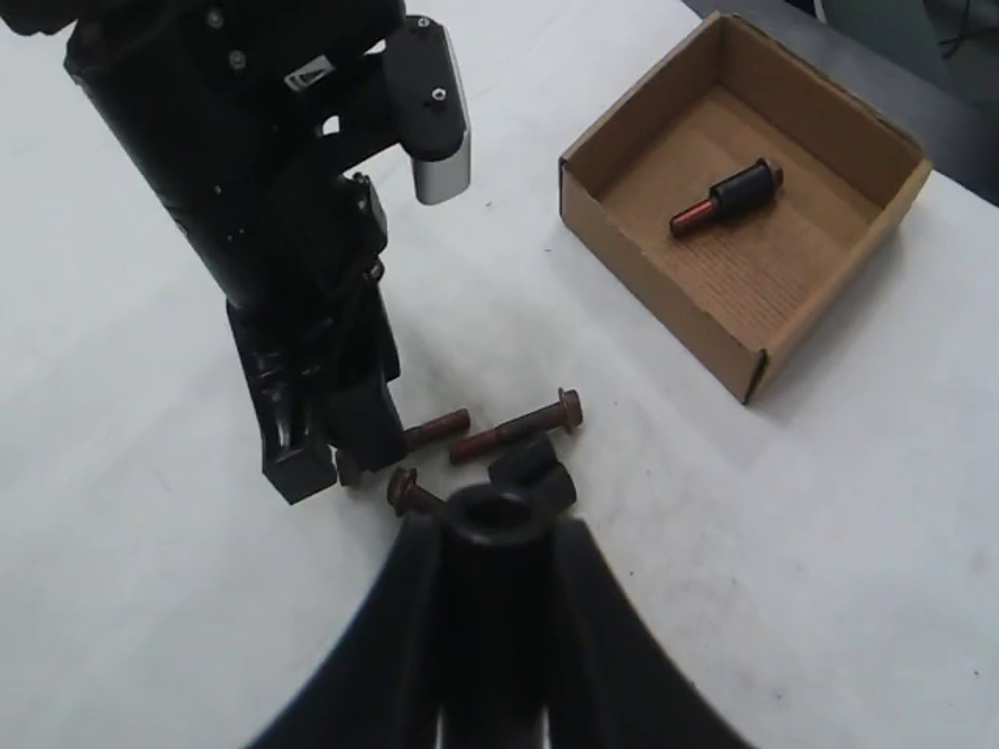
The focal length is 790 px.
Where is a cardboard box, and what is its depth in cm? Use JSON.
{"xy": [740, 289], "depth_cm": 39.5}
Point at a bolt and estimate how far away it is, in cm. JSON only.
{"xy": [564, 414], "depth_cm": 36.9}
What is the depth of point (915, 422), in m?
0.352
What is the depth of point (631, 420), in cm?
37.0
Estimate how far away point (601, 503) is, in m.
0.355
